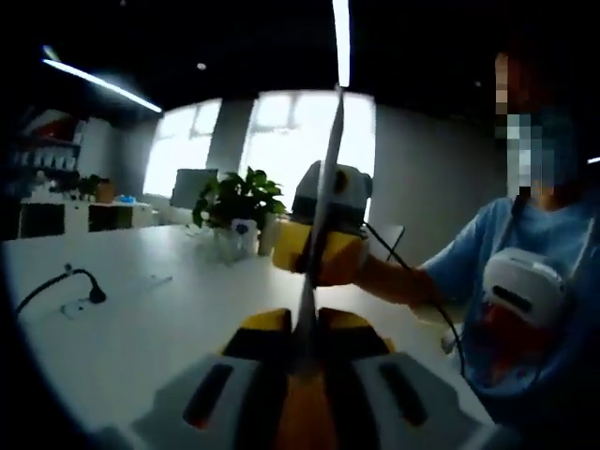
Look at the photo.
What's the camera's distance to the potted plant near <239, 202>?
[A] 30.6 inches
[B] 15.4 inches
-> A
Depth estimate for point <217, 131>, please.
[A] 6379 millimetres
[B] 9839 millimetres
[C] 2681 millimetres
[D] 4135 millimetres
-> C
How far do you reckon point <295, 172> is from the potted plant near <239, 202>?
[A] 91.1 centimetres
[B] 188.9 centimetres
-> B
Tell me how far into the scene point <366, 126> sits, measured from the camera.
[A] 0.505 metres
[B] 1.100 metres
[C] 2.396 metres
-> C
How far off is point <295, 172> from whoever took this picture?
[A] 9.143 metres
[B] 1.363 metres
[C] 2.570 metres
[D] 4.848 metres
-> C
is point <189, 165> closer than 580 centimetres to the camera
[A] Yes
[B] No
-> A
